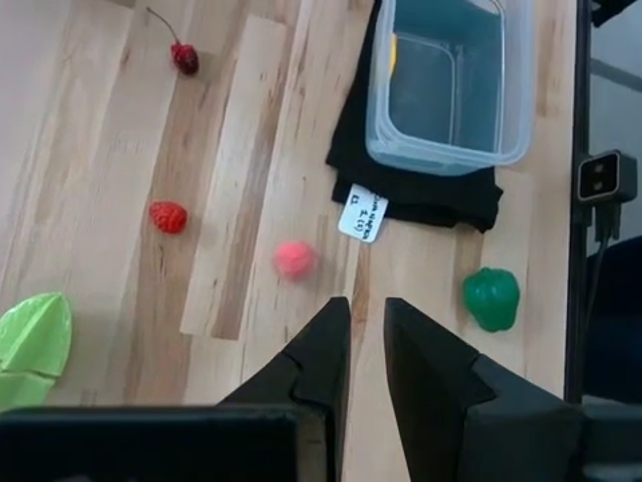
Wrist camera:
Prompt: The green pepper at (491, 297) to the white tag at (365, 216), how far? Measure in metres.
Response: ~0.127 m

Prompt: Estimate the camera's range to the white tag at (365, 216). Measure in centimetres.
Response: ~38.0 cm

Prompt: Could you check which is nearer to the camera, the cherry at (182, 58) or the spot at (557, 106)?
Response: the cherry at (182, 58)

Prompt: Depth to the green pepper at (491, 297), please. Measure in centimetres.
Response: ~36.1 cm

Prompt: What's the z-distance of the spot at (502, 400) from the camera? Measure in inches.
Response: ~2.3 in

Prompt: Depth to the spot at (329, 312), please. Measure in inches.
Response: ~3.7 in

